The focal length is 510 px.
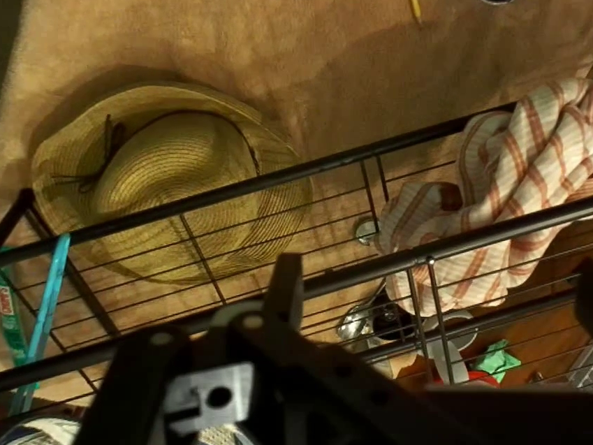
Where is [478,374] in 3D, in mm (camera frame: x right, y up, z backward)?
(312, -261, -860)

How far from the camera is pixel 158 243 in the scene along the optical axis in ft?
1.831

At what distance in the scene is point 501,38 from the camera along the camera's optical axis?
588mm

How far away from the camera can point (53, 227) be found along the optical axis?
0.641 m

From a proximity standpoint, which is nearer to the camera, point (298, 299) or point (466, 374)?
point (298, 299)

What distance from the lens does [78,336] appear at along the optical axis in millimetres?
771

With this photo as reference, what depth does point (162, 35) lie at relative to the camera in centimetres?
55.3

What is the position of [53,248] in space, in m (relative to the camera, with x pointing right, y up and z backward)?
(-0.234, -0.025, -0.520)

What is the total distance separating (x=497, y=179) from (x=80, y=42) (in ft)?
1.434

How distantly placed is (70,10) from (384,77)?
1.111ft

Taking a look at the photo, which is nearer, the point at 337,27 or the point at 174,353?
the point at 174,353

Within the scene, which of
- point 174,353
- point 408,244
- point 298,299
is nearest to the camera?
point 174,353

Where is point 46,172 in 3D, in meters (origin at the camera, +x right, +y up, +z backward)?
(-0.280, 0.057, -0.605)

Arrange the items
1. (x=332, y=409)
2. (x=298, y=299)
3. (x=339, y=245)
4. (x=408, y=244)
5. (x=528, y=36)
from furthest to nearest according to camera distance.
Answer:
(x=339, y=245)
(x=528, y=36)
(x=408, y=244)
(x=298, y=299)
(x=332, y=409)

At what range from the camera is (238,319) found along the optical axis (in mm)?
116

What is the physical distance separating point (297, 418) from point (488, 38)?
598 mm

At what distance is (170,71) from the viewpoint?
22.66 inches

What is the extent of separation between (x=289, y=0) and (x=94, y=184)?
30.0 centimetres

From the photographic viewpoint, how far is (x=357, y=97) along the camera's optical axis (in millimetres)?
617

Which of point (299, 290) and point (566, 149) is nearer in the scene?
point (299, 290)

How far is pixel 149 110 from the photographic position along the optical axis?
1.869 feet

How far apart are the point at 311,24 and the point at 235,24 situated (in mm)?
82

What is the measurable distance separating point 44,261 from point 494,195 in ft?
1.815
